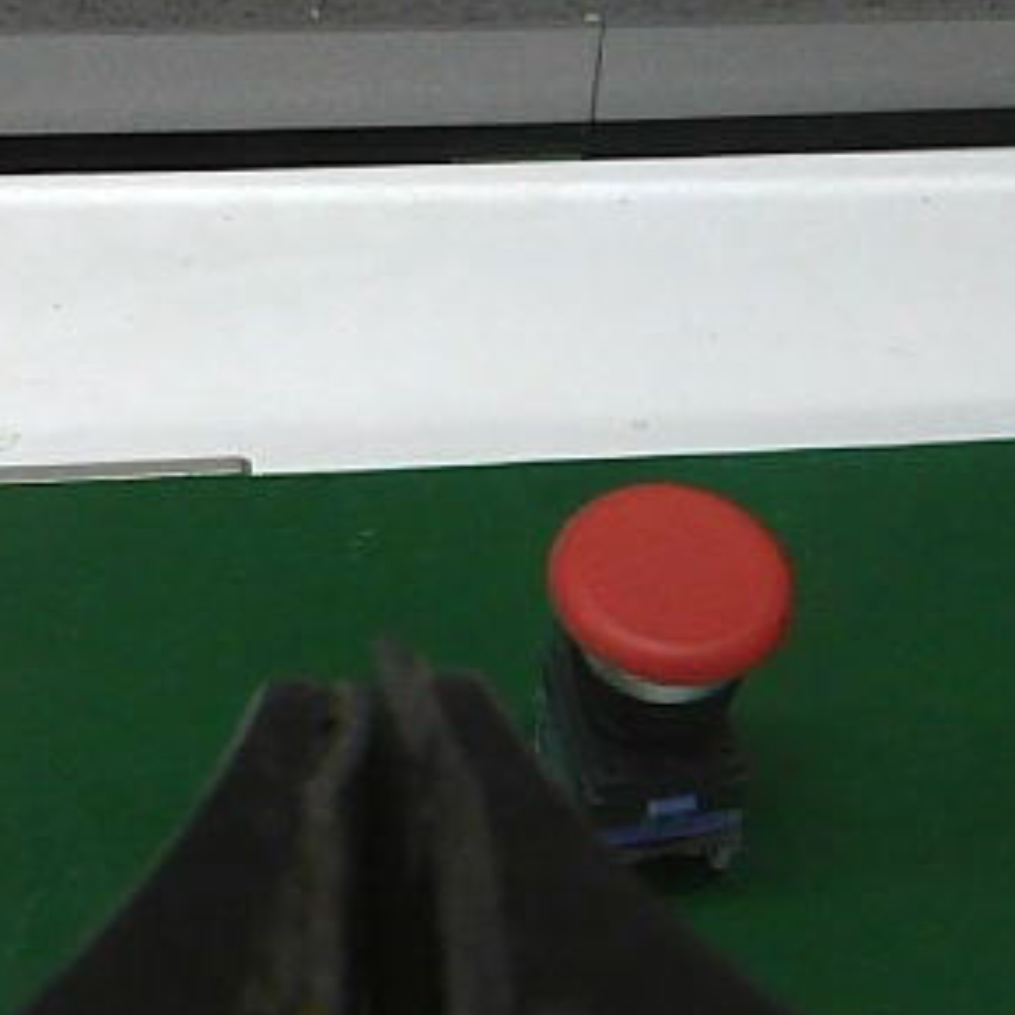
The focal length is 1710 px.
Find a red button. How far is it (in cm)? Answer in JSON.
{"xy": [673, 586], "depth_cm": 27.5}
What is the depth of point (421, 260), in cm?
53.0
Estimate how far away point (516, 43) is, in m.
0.53
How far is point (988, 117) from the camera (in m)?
0.56
